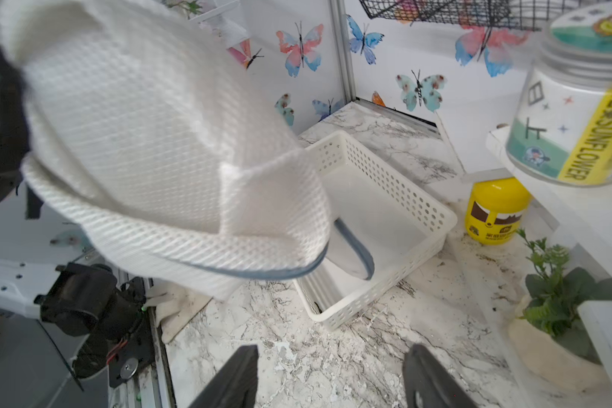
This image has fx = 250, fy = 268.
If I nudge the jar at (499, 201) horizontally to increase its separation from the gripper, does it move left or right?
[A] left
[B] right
[B] right
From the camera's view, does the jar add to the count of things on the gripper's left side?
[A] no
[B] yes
[A] no
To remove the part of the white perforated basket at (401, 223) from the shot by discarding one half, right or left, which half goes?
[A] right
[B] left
[A] right
